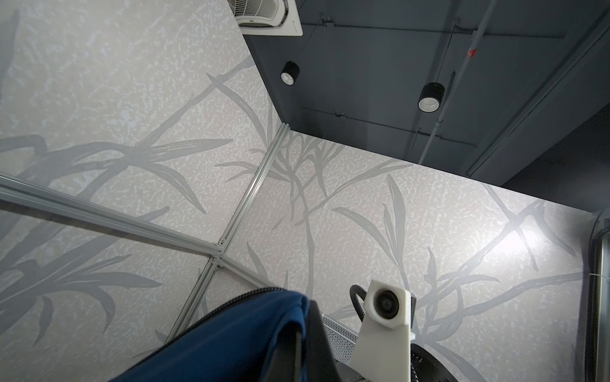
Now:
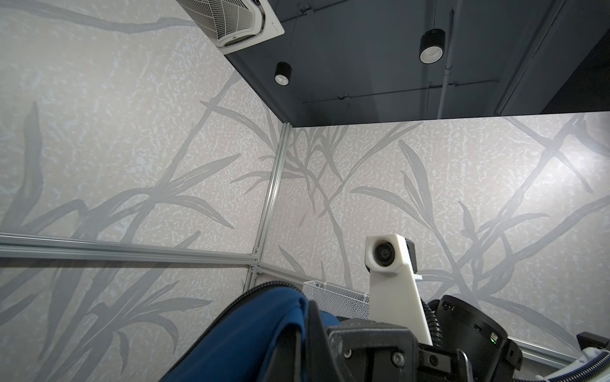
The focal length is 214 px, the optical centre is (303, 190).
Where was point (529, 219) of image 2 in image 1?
[483, 280]
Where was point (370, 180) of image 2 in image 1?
[353, 204]
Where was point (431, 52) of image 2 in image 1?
[429, 102]
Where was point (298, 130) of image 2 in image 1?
[295, 134]
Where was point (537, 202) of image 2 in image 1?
[492, 266]
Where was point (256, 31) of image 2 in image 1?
[275, 24]
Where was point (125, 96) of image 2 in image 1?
[127, 40]
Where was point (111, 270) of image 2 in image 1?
[55, 225]
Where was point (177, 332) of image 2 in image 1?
[114, 310]
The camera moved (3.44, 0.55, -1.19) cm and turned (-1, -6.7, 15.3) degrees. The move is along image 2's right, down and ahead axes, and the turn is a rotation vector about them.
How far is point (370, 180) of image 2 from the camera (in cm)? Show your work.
In image 1: (353, 204)
Lens distortion: small
Corrected for the turn = (353, 204) rotated by (1, 6.7, -15.3) degrees = (381, 183)
Parallax in x = 381 - 370 = 11 px
Pixels from centre = 381 - 303 = 78 px
Depth = (focal length * move right - pixels from centre * move ahead) / parallax = (214 * 3.44 - 78 * (-1.19)) / 11 = (736.16 - (-92.82)) / 11 = 828.98 / 11 = 75.4 cm
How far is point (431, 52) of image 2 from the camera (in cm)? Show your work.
In image 1: (429, 102)
Lens distortion: small, but non-square pixels can throw off triangulation
Depth: about 164.2 cm
